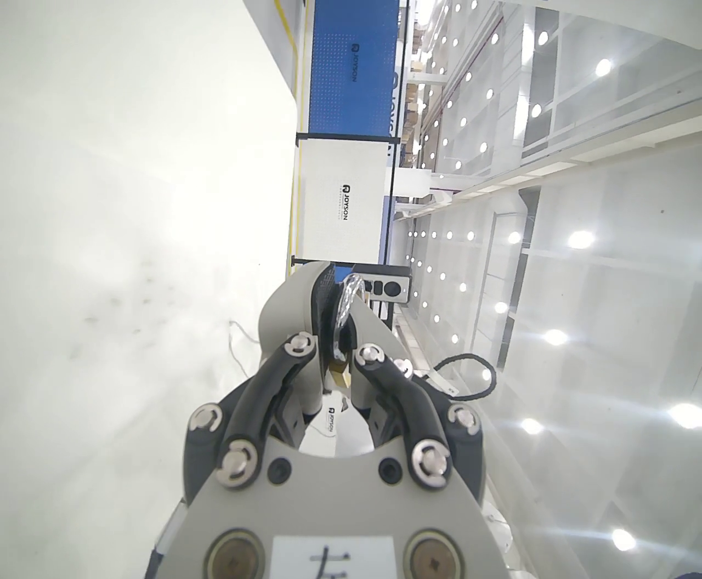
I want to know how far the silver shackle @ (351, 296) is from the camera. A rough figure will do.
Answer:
0.13 meters
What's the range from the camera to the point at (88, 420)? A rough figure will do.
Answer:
0.17 meters
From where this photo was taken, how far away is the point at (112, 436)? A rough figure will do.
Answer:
0.20 meters
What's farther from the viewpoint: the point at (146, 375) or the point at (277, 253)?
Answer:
the point at (277, 253)
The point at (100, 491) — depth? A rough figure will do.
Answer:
0.19 meters
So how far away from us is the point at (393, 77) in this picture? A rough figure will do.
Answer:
2.58 meters
